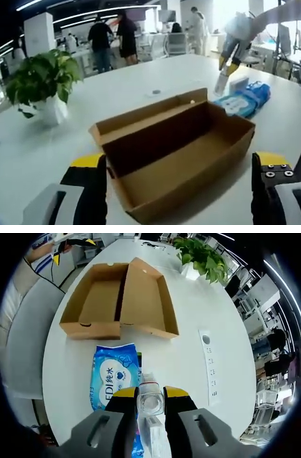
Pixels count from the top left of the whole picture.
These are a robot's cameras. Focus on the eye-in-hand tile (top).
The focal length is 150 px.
the brown cardboard shoe box @ column 174, row 154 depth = 342 mm
the point at column 233, row 44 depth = 357 mm
depth at the point at column 140, row 81 = 806 mm
the point at column 246, row 107 camera range = 393 mm
